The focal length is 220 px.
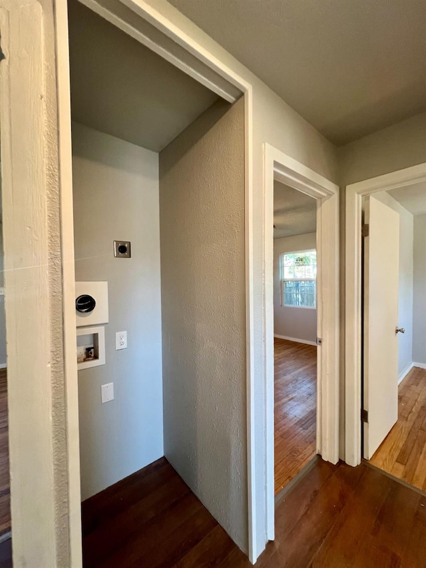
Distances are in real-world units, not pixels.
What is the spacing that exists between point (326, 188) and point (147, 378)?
186cm

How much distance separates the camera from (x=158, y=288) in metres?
1.69

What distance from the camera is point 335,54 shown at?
3.11ft

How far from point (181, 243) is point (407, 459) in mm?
2355

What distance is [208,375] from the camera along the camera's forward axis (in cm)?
127

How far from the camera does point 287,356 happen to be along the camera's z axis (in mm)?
4137

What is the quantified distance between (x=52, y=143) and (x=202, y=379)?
4.06ft

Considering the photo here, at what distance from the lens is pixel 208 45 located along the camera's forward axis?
89cm

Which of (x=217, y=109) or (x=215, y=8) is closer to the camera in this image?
(x=215, y=8)

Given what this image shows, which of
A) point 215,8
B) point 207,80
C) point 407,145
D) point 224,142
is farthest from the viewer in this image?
point 407,145

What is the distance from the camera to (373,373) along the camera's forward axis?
1.69 m

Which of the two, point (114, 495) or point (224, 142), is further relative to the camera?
point (114, 495)

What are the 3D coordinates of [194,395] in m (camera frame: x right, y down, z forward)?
(-0.12, 0.70, 1.38)

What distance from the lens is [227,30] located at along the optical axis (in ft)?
2.82

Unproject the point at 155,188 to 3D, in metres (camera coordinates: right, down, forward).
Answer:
(-0.44, -0.73, 1.67)

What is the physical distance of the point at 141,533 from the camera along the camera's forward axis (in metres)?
1.22

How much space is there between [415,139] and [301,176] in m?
0.72

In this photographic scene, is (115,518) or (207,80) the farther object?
(115,518)

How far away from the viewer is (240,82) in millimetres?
969

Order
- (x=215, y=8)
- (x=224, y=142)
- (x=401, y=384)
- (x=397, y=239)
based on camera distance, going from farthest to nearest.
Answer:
(x=401, y=384)
(x=397, y=239)
(x=224, y=142)
(x=215, y=8)

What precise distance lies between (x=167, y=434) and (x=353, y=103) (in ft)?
8.12

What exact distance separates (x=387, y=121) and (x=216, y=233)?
4.28 feet

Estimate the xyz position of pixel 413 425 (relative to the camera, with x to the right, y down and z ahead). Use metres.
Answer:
(1.90, 1.34, 2.09)
